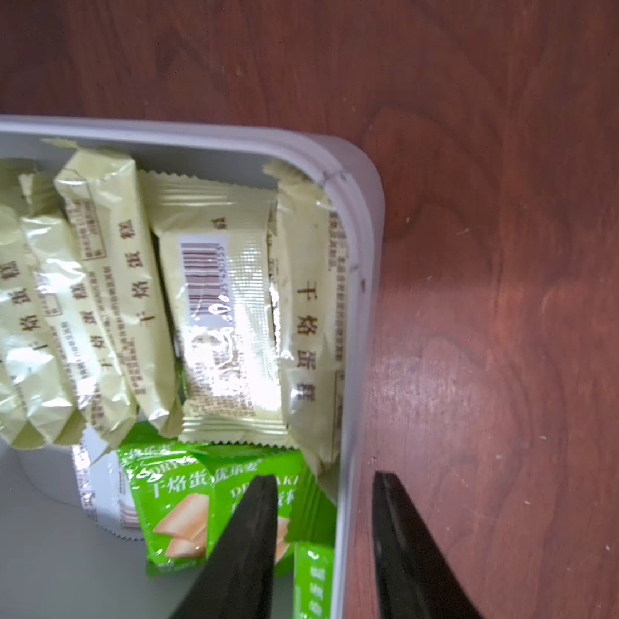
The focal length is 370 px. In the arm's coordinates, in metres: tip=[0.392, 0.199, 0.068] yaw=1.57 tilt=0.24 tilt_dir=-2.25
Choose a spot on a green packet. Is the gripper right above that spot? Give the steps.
Green packet: at (313, 571)
Spot straight below the gripper: (333, 501)
Error right in the image: about -0.006 m
Error up in the image: about -0.027 m
Image right, in the arm's axes = (cos(yaw), sin(yaw)) = (cos(1.57), sin(1.57)) = (0.001, 1.000)
Image up, in the arm's axes = (-sin(yaw), cos(yaw)) = (-1.000, 0.001)
Move = error right * image right + error up * image up = -0.006 * (0.001, 1.000) + (-0.027) * (-1.000, 0.001) = (0.027, -0.006) m
Target = tip + move = (0.392, 0.199) + (0.027, -0.006) = (0.419, 0.193) m
Distance to move = sqrt(0.027^2 + (-0.006)^2) = 0.028 m
Lined up (within 0.02 m)? 0.028 >= 0.02, so no
